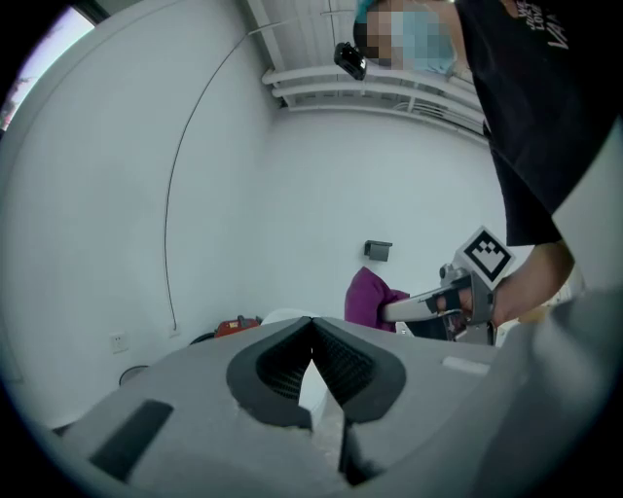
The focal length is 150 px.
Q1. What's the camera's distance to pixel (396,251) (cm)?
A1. 100.4 centimeters.

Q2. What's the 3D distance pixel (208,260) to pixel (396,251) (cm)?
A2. Roughly 132.3 centimeters in a straight line.

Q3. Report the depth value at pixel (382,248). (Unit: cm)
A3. Estimated at 94.2 centimeters.

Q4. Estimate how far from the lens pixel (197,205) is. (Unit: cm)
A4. Its depth is about 71.9 centimeters.

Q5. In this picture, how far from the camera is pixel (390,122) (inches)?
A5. The depth is 43.9 inches.

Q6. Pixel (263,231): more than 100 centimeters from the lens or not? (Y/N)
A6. Y

